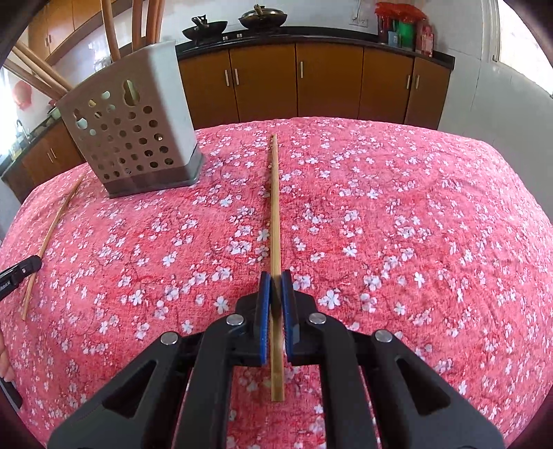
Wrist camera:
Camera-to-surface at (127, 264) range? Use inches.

5.6

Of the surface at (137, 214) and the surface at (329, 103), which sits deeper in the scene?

surface at (329, 103)

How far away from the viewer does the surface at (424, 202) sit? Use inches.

6.8

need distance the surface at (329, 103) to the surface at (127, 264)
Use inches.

56.0

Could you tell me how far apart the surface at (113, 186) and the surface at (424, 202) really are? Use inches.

13.4

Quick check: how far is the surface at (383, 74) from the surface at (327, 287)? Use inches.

58.9

